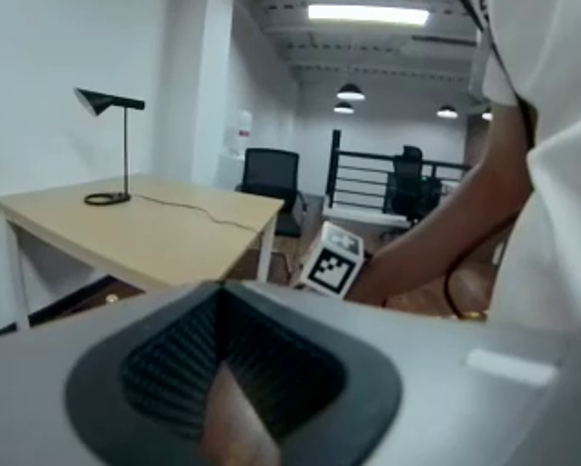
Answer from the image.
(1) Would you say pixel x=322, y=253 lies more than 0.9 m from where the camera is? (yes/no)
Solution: no
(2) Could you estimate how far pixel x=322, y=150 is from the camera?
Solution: Looking through the camera, pixel x=322, y=150 is about 5.55 m away.
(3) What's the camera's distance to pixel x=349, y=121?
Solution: The depth at pixel x=349, y=121 is 5.33 m.
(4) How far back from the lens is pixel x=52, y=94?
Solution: Pixel x=52, y=94 lies at roughly 0.78 m from the camera.
